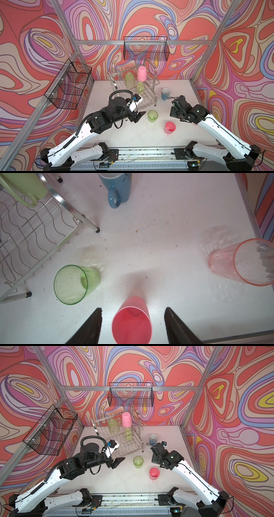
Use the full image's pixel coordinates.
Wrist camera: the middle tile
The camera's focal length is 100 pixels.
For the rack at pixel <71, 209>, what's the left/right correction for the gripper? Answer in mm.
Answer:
Left by 122 mm.
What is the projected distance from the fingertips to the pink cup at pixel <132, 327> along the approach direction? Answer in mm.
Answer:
Roughly 77 mm.
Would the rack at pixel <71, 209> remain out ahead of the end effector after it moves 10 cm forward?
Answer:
Yes.
